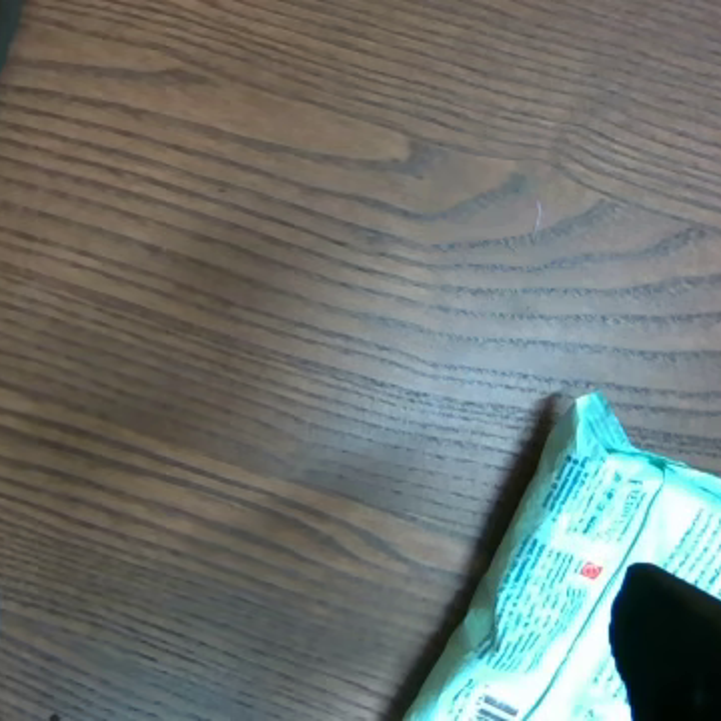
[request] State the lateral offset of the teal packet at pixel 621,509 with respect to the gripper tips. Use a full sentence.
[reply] The arm's lateral step to align the jaws with the teal packet at pixel 621,509 is 9.2 cm to the right.
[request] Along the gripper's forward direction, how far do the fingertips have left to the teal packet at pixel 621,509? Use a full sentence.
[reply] For the fingertips to be even with the teal packet at pixel 621,509, the arm must advance 7.4 cm.
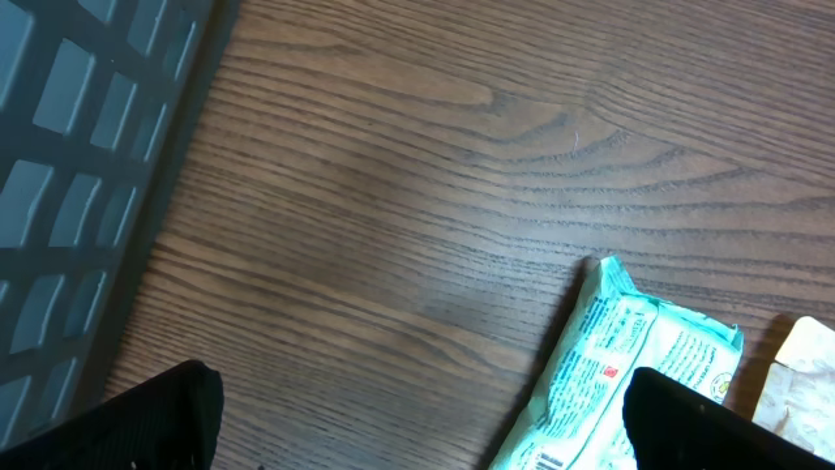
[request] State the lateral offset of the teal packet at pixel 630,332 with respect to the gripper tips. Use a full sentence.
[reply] The arm's lateral step to align the jaws with the teal packet at pixel 630,332 is 9.2 cm to the right.
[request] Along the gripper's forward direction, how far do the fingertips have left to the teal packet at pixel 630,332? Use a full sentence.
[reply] For the fingertips to be even with the teal packet at pixel 630,332, the arm must advance 7.4 cm.
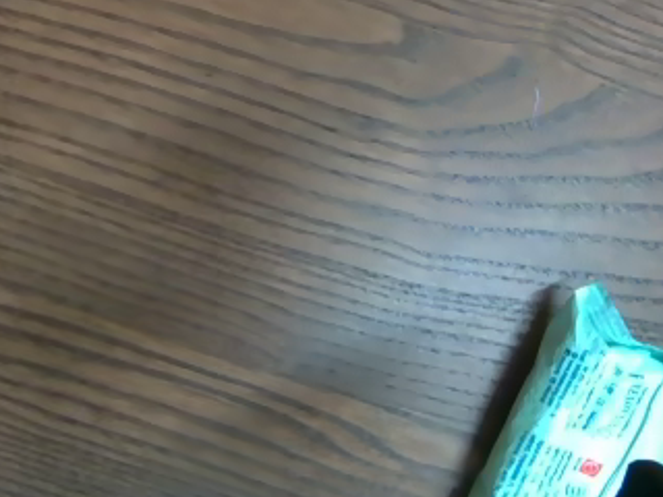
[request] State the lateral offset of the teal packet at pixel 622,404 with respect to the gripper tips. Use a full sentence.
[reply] The arm's lateral step to align the jaws with the teal packet at pixel 622,404 is 9.2 cm to the right.
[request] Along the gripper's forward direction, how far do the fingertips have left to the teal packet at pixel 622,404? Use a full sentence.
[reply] For the fingertips to be even with the teal packet at pixel 622,404, the arm must advance 7.4 cm.
